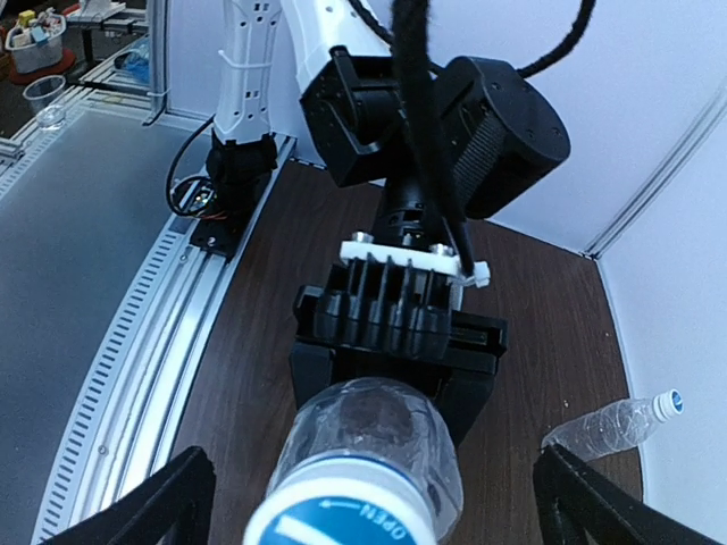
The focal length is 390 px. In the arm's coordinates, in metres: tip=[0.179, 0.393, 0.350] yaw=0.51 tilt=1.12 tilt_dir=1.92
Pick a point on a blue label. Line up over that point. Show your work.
Blue label: at (326, 521)
Spot straight below the gripper: (274, 514)
Error right in the picture ≈ -0.020 m (as if seen from straight overhead; perspective puts the point's pixel right of the landing spot)
Error up in the picture ≈ -0.014 m
Picture right, in the arm's axes = (cos(yaw), sin(yaw)) = (cos(0.51), sin(0.51)) = (0.873, 0.488)
Picture up, in the arm's axes = (-sin(yaw), cos(yaw)) = (-0.488, 0.873)
Move = error right · picture right + error up · picture up = -0.020 · (0.873, 0.488) + (-0.014) · (-0.488, 0.873) = (-0.011, -0.022) m
Goal = tip + move = (0.179, 0.393) + (-0.011, -0.022) = (0.168, 0.371) m
Length of the move = √((-0.011)² + (-0.022)²) = 0.025 m
Lined up before the move (within 0.02 m)? 0.025 ≥ 0.02, so no
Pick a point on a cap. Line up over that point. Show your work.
Cap: at (667, 403)
Spot straight below the gripper: (274, 514)
Error right in the picture ≈ 0.367 m
Error up in the picture ≈ 0.065 m
Picture right, in the arm's axes = (cos(yaw), sin(yaw)) = (cos(0.51), sin(0.51)) = (0.873, 0.488)
Picture up, in the arm's axes = (-sin(yaw), cos(yaw)) = (-0.488, 0.873)
Move = error right · picture right + error up · picture up = 0.367 · (0.873, 0.488) + 0.065 · (-0.488, 0.873) = (0.289, 0.236) m
Goal = tip + move = (0.179, 0.393) + (0.289, 0.236) = (0.468, 0.629) m
Length of the move = √(0.289² + 0.236²) = 0.373 m
Lined up before the move (within 0.02 m)? 0.373 ≥ 0.02, so no
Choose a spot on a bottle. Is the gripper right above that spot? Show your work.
Bottle: at (619, 426)
Spot straight below the gripper: (274, 514)
Error right in the picture ≈ 0.352 m
Error up in the picture ≈ 0.064 m
Picture right, in the arm's axes = (cos(yaw), sin(yaw)) = (cos(0.51), sin(0.51)) = (0.873, 0.488)
Picture up, in the arm's axes = (-sin(yaw), cos(yaw)) = (-0.488, 0.873)
Move = error right · picture right + error up · picture up = 0.352 · (0.873, 0.488) + 0.064 · (-0.488, 0.873) = (0.276, 0.228) m
Goal = tip + move = (0.179, 0.393) + (0.276, 0.228) = (0.455, 0.621) m
Length of the move = √(0.276² + 0.228²) = 0.358 m
Lined up (within 0.02 m)? 0.358 ≥ 0.02, so no
